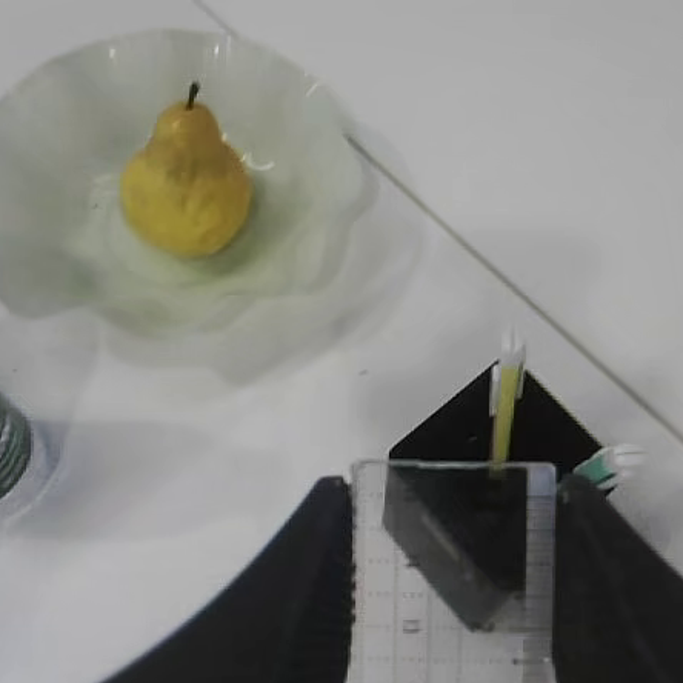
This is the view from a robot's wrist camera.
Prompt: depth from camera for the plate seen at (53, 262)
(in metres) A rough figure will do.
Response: roughly 0.44 m

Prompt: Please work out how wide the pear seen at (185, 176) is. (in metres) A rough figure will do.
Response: roughly 0.07 m

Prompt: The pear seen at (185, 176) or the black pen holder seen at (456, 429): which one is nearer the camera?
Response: the black pen holder

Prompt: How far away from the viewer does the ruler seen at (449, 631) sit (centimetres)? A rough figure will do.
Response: roughly 12 cm

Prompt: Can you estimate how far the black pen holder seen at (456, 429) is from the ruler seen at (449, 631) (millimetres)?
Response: roughly 222 mm

